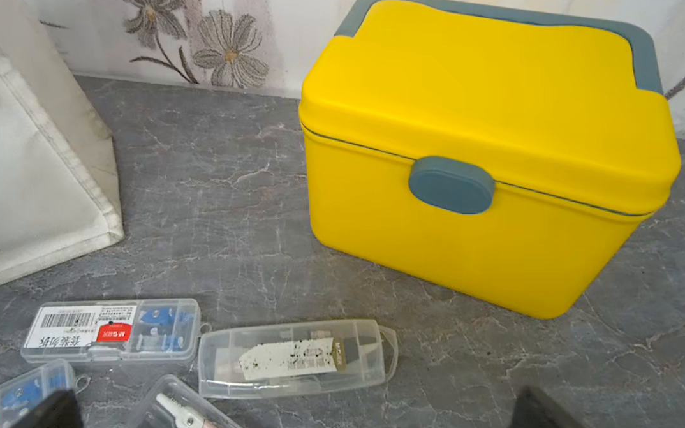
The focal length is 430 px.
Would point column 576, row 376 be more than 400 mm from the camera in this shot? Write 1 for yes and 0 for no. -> 0
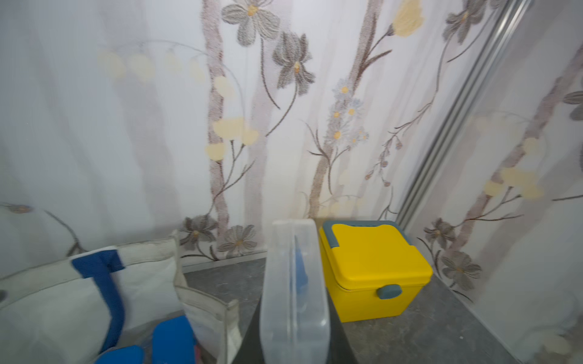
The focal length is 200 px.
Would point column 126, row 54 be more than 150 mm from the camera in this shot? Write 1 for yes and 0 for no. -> 1
